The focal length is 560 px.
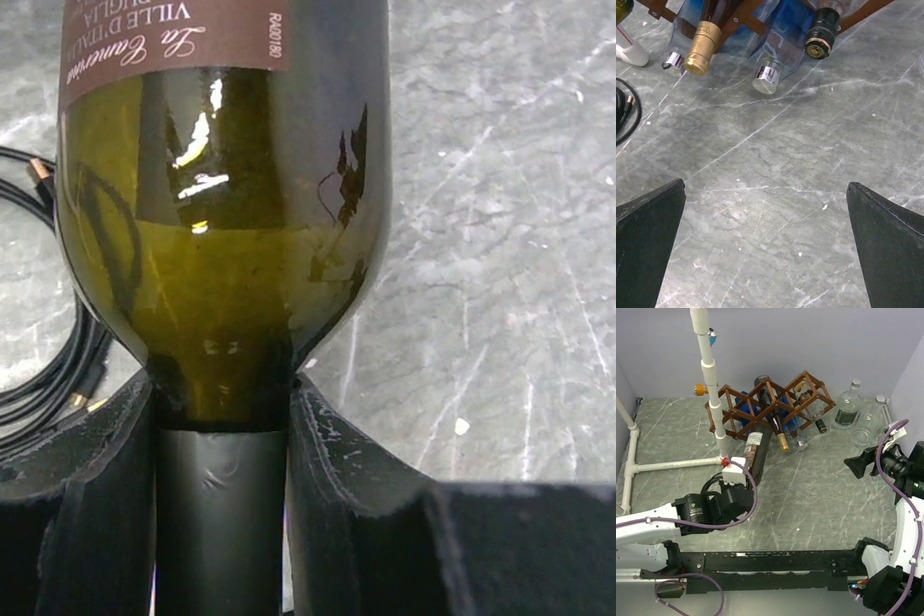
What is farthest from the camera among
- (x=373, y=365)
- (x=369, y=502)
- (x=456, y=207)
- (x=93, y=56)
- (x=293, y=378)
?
(x=456, y=207)

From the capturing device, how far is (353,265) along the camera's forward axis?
11.4 centimetres

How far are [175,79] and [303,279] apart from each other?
42mm

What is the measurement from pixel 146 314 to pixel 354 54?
0.064m

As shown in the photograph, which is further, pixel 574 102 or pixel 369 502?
pixel 574 102

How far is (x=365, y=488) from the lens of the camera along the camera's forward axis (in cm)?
7.1

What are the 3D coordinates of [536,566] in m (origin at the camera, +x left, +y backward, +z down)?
(-0.013, -0.032, 0.015)

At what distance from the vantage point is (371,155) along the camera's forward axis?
11.4 cm

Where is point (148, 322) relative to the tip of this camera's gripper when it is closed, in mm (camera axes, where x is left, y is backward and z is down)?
(9, 45, -16)

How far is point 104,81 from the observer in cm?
9.5

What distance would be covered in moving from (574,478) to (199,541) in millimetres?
339

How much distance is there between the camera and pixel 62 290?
0.988ft

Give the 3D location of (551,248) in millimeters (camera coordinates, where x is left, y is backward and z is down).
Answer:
(-167, -402, -41)

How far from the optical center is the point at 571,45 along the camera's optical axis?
0.438 metres

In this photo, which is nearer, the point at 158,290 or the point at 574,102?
the point at 158,290

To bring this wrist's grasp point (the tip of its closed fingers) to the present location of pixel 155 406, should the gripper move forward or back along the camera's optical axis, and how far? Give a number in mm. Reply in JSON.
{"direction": "back", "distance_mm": 31}

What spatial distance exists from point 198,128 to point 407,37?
354 millimetres

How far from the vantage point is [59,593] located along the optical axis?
0.062m

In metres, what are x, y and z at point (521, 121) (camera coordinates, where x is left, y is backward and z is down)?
(-0.151, -0.413, -0.134)

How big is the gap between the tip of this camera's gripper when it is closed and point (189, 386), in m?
0.038

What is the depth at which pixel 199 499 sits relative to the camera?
10.9 centimetres

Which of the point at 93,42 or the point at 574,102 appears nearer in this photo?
the point at 93,42

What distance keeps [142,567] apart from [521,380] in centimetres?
32.2

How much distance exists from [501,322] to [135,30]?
33.3 centimetres

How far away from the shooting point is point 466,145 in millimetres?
396

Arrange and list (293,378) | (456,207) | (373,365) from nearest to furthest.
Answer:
(293,378), (373,365), (456,207)

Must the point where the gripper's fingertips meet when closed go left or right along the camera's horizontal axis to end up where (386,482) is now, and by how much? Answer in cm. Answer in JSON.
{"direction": "right", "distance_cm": 3.1}
